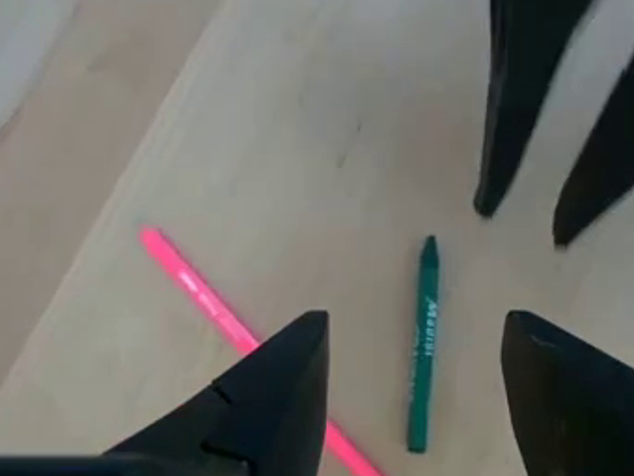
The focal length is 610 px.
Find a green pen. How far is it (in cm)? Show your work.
Location: (422, 344)
Edges: (416, 453), (432, 235)
Span in pixels = √((432 - 416)² + (453 - 235)²) = 219 px
Actual span ≈ 8.9 cm
Distance = focal length · actual span / span in pixels = 610 · 8.9 / 219 = 24.8 cm
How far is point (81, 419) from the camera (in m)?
0.235
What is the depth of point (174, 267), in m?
0.239
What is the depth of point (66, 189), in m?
0.236
